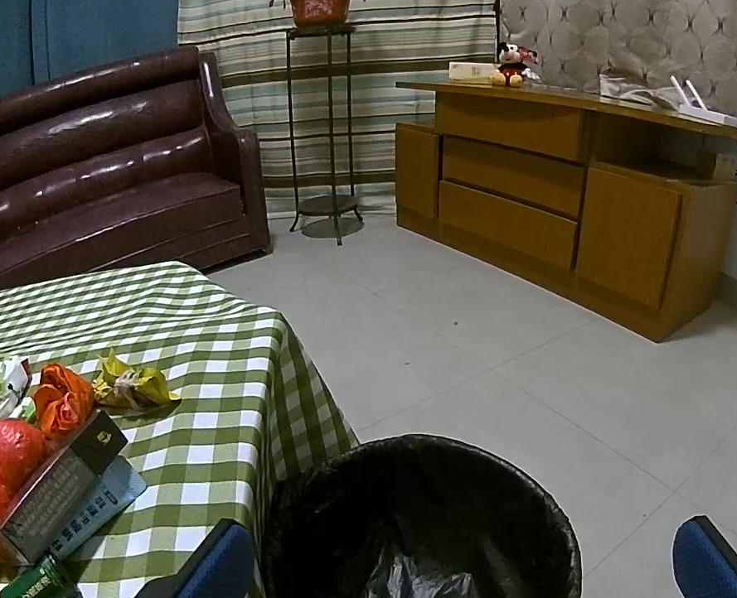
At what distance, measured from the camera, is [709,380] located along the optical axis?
1.05 metres

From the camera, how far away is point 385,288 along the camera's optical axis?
1586 millimetres

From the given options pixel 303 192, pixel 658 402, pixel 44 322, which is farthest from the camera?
pixel 303 192

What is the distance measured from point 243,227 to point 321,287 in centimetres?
44.2

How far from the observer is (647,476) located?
2.655 ft

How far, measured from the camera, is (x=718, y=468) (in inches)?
31.46

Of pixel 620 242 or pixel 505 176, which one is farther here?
pixel 505 176

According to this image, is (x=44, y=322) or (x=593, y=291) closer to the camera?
(x=44, y=322)

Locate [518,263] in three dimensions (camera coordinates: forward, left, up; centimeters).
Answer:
(156.8, -46.6, 11.7)

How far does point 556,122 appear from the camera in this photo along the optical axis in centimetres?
124.8

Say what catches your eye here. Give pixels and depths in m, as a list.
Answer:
- black-lined bin (424, 568): 0.350 m

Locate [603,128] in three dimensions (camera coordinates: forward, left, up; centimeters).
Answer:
(121.2, -59.3, 47.6)

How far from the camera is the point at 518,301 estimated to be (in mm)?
1451

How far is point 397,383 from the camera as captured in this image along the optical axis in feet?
3.77

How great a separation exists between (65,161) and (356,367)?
1537 millimetres

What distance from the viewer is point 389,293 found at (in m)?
1.55

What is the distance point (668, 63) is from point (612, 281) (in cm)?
76.1

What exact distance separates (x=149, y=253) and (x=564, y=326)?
135.6 cm
